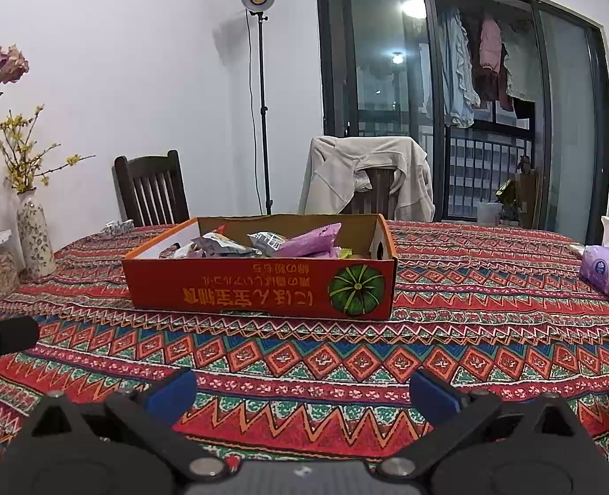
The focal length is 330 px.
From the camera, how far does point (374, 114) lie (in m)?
2.053

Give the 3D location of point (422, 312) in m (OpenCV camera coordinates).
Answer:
(0.137, 0.072, 0.354)

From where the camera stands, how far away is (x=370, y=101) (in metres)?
2.025

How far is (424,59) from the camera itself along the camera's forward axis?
6.196 ft

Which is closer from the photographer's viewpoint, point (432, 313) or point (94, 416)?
point (94, 416)

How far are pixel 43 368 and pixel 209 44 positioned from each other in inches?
74.94

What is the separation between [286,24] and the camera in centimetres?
174.3

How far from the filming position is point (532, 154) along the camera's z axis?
129.33 inches

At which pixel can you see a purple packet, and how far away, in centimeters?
(307, 240), 39.6 centimeters

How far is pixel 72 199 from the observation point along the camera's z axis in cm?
77.2

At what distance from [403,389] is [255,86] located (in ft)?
6.282

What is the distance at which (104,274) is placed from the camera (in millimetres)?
525

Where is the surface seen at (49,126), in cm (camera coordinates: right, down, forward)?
(-69.1, -36.7, 64.9)

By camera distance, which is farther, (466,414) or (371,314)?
(371,314)

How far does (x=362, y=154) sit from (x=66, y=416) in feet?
4.365

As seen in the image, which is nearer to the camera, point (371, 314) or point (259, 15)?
point (371, 314)

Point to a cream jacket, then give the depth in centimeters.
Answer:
(334, 169), 131.8 centimeters

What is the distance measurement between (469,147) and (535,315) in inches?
150.12

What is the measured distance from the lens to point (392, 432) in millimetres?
193
